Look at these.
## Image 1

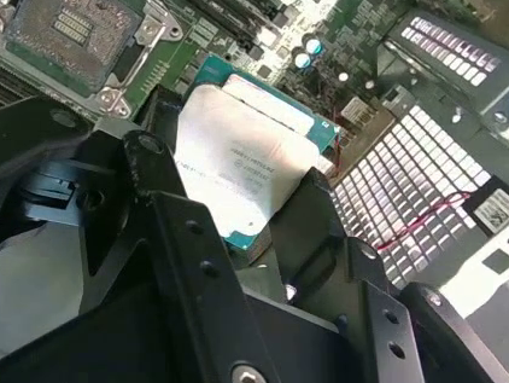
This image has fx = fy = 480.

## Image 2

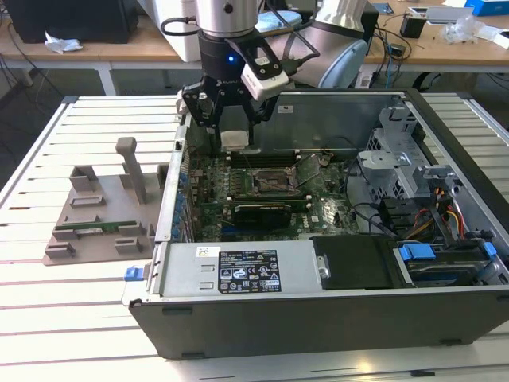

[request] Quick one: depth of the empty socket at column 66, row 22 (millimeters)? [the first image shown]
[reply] 245 mm from the camera.
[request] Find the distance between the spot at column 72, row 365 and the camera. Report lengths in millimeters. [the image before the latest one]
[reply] It's about 62 mm away.
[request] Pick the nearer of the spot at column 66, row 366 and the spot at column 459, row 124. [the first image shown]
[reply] The spot at column 66, row 366 is the nearer one.
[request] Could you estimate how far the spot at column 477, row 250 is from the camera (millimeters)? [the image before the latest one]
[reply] Maybe 154 mm.
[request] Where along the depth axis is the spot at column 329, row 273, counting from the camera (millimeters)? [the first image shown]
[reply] It's 123 mm away.
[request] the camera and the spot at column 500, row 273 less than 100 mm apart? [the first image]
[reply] No.
